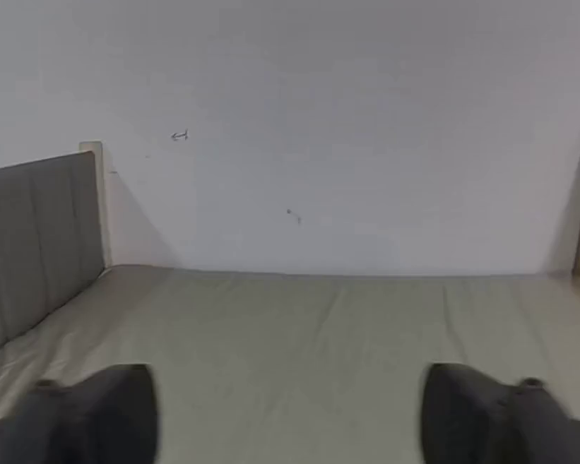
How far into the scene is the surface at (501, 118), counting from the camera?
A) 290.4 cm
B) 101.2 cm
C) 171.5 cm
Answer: B
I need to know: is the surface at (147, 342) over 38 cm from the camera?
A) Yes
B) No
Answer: A
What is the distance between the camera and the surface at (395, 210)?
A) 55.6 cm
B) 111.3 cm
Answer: B
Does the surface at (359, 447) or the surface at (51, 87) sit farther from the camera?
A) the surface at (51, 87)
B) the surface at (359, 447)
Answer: A
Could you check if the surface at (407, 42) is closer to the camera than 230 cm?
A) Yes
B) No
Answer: A
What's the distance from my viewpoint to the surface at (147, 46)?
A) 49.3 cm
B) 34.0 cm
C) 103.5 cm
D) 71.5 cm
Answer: C
